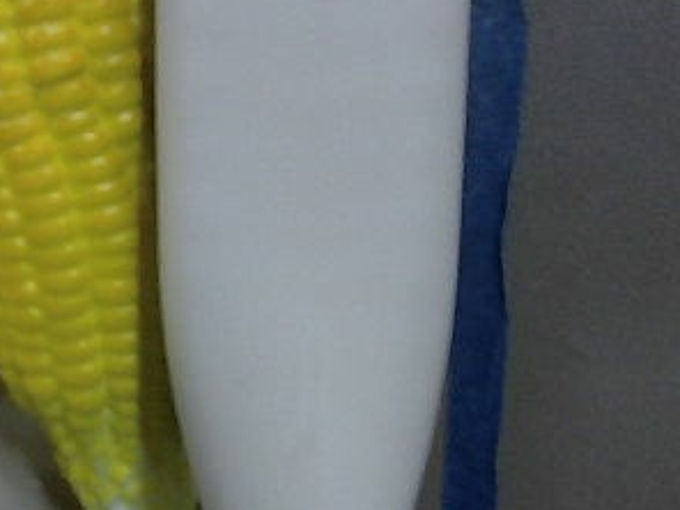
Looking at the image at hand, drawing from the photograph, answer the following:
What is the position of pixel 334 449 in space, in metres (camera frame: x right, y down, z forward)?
(-0.001, 0.022, 0.124)

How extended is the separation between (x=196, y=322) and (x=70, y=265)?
2.7 cm

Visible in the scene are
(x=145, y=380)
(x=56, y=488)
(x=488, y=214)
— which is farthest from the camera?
(x=488, y=214)

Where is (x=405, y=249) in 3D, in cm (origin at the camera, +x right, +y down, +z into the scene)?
(0.7, -0.1, 12.3)

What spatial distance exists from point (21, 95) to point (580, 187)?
4.03 inches

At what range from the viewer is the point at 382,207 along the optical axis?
0.121m

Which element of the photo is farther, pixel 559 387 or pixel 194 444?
pixel 559 387

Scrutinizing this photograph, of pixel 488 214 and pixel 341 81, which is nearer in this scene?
pixel 341 81

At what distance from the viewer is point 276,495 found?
0.124 meters

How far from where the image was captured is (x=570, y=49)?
190 millimetres

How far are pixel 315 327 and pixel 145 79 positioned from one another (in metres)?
0.043

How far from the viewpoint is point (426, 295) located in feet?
0.411

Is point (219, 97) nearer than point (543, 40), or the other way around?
point (219, 97)

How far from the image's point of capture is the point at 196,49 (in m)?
0.117

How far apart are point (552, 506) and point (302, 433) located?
9.4 cm

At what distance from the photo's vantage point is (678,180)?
193 millimetres

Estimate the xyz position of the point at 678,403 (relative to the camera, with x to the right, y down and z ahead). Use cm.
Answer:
(6.0, 2.6, 19.9)

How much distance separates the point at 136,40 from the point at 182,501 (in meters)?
0.067

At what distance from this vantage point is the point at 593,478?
0.202 meters

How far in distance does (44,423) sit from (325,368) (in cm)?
5.0

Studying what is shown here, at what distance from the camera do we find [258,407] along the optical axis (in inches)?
4.83

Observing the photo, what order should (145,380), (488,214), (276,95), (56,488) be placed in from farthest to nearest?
1. (488,214)
2. (56,488)
3. (145,380)
4. (276,95)

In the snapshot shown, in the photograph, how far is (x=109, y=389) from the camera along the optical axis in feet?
0.481
